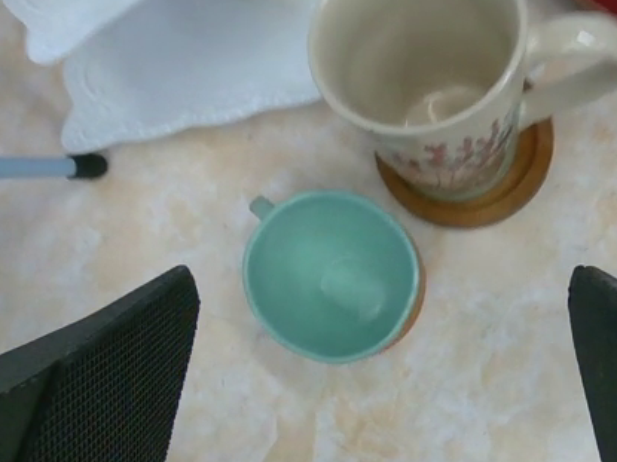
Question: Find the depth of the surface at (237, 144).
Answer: Estimated at 44.6 cm.

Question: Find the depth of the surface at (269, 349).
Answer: Estimated at 40.4 cm.

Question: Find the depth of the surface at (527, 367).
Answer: Estimated at 35.1 cm.

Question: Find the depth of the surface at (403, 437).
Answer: Estimated at 36.5 cm.

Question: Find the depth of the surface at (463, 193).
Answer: Estimated at 35.8 cm.

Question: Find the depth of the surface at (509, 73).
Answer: Estimated at 24.0 cm.

